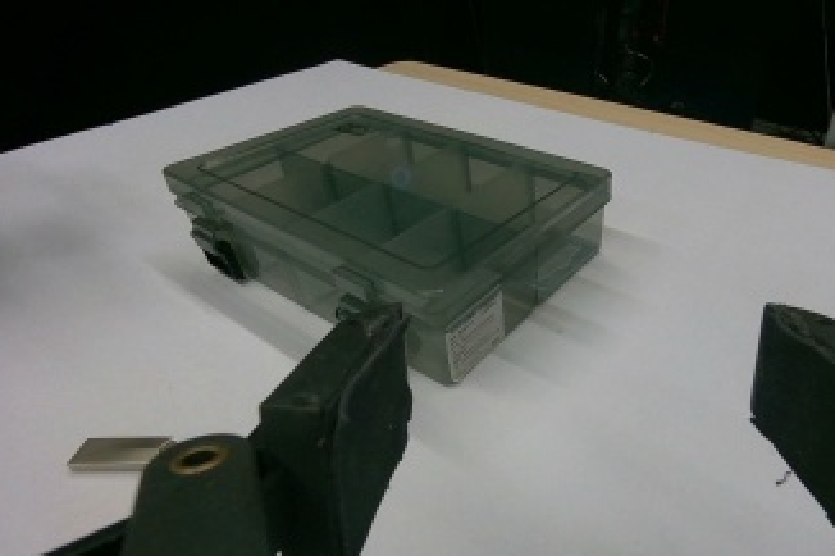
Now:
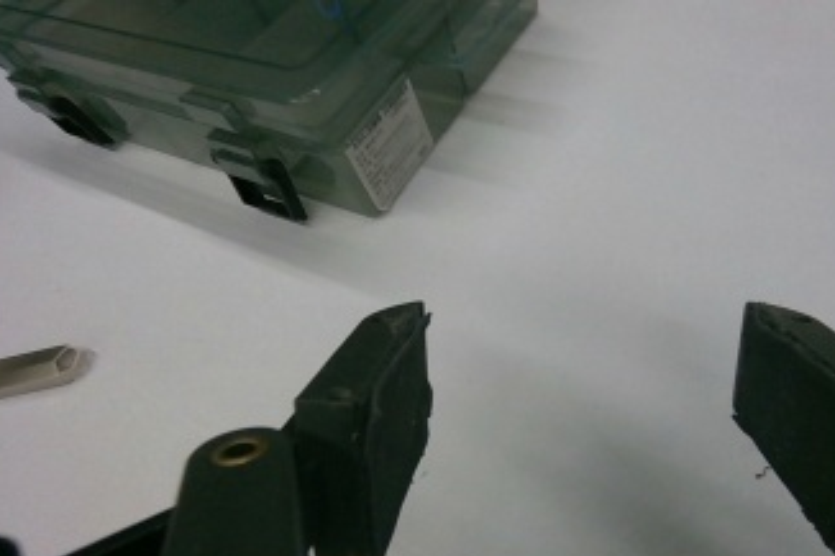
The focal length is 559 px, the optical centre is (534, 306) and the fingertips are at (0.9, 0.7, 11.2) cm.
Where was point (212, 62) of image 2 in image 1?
[359, 248]
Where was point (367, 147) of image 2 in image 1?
[459, 332]
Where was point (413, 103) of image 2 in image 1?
[498, 306]
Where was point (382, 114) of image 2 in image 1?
[477, 311]
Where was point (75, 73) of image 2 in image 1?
[247, 229]
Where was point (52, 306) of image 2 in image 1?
[163, 401]
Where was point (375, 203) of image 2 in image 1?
[451, 375]
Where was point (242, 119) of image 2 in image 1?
[374, 294]
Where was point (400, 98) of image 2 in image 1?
[491, 301]
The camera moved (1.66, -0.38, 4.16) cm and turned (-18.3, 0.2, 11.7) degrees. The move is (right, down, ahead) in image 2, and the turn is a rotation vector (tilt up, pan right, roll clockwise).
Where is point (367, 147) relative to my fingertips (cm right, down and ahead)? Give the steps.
Match in image 1: (459, 332)
Lens distortion: small
Without the rotation = (459, 332) rotated by (18.3, -0.2, -11.7) degrees = (443, 167)
Parallax in x = 443 - 367 = 76 px
Pixels from centre = 443 - 534 = -91 px
Depth = (focal length * move right - pixels from centre * move ahead) / parallax = (559 * 1.66 - (-91) * 4.16) / 76 = (927.94 - (-378.56)) / 76 = 1306.5 / 76 = 17.2 cm
Right of the camera = (x - centre x) * depth / focal length = (367 - 534) * 17.2 / 559 = -5.1 cm
Down from the camera = (y - centre y) * depth / focal length = (147 - 306) * 17.2 / 559 = -4.9 cm
From the fingertips = (right, down, depth) - fingertips = (-5.1, -4.9, 17.2) - (0.9, 0.7, 11.2) = (-6.0, -5.6, 6.0) cm
Between the fingers? no
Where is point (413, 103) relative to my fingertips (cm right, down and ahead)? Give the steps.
Match in image 1: (498, 306)
Lens distortion: small
Without the rotation = (498, 306) rotated by (18.3, -0.2, -11.7) degrees = (476, 131)
Parallax in x = 476 - 413 = 63 px
Pixels from centre = 476 - 534 = -58 px
Depth = (focal length * move right - pixels from centre * move ahead) / parallax = (559 * 1.66 - (-58) * 4.16) / 63 = (927.94 - (-241.28)) / 63 = 1169.22 / 63 = 18.6 cm
Right of the camera = (x - centre x) * depth / focal length = (413 - 534) * 18.6 / 559 = -4.0 cm
Down from the camera = (y - centre y) * depth / focal length = (103 - 306) * 18.6 / 559 = -6.8 cm
From the fingertips = (right, down, depth) - fingertips = (-4.0, -6.8, 18.6) - (0.9, 0.7, 11.2) = (-4.9, -7.5, 7.4) cm
Between the fingers? no
